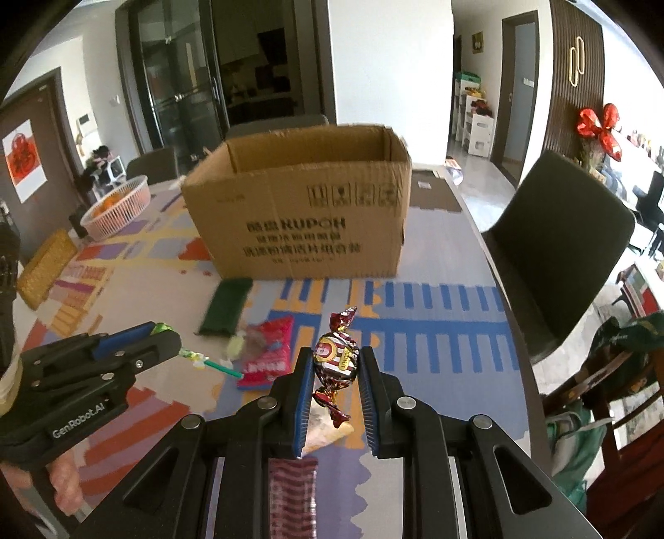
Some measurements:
Between point (369, 138) and point (361, 83), the object deeper in the scene is point (361, 83).
As far as I can tell, point (284, 70) is 96.7 in from the camera.
Seen from the camera, point (431, 170) lies at a depth of 21.9 in.
Point (463, 116) and point (457, 413) are 156.5 in apart.
From where the picture was taken, point (463, 116) is about 107.3 in away.
